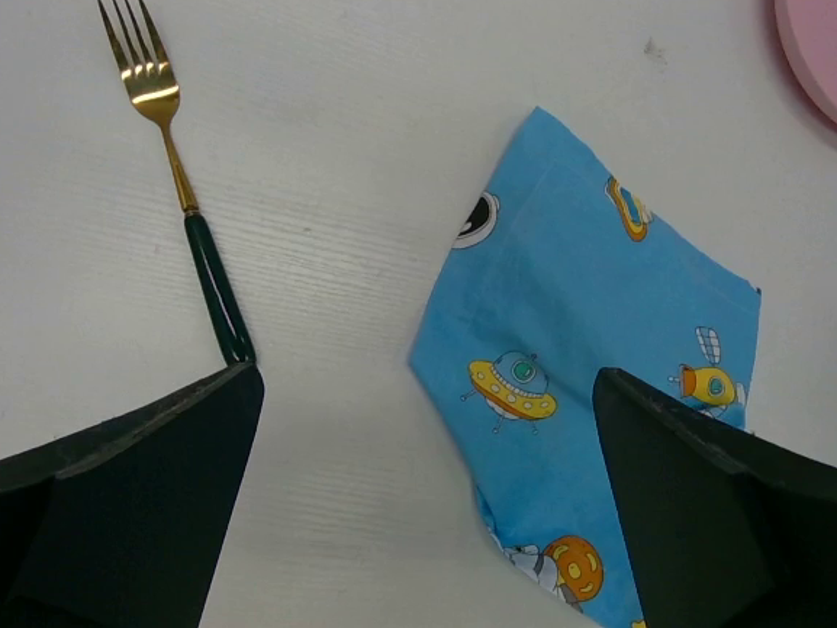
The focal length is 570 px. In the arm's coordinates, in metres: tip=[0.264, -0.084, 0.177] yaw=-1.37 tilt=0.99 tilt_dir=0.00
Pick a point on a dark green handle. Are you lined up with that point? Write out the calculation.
Dark green handle: pixel (229, 325)
Where the gripper would land if it went straight down: (352, 366)
Gap right in the picture ≈ -0.062 m
Gap up in the picture ≈ 0.021 m
Picture right, in the arm's axes = (cos(yaw), sin(yaw)) = (cos(-1.37), sin(-1.37)) = (0.199, -0.980)
Picture up, in the arm's axes = (-sin(yaw), cos(yaw)) = (0.980, 0.199)
Move = gap right * picture right + gap up * picture up = -0.062 * (0.199, -0.980) + 0.021 * (0.980, 0.199) = (0.008, 0.065) m
Target = tip + move = (0.264, -0.084) + (0.008, 0.065) = (0.272, -0.019) m
Distance to move = sqrt(0.008^2 + 0.065^2) = 0.065 m
Lined up (within 0.02 m)? 0.065 >= 0.02, so no
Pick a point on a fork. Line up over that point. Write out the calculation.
Fork: pixel (150, 79)
Where the gripper would land if it went straight down: (352, 366)
Gap right in the picture ≈ -0.105 m
Gap up in the picture ≈ 0.145 m
Picture right, in the arm's axes = (cos(yaw), sin(yaw)) = (cos(-1.37), sin(-1.37)) = (0.199, -0.980)
Picture up, in the arm's axes = (-sin(yaw), cos(yaw)) = (0.980, 0.199)
Move = gap right * picture right + gap up * picture up = -0.105 * (0.199, -0.980) + 0.145 * (0.980, 0.199) = (0.121, 0.132) m
Target = tip + move = (0.264, -0.084) + (0.121, 0.132) = (0.385, 0.048) m
Distance to move = sqrt(0.121^2 + 0.132^2) = 0.179 m
Already lined up (within 0.02 m)? 0.179 >= 0.02, so no
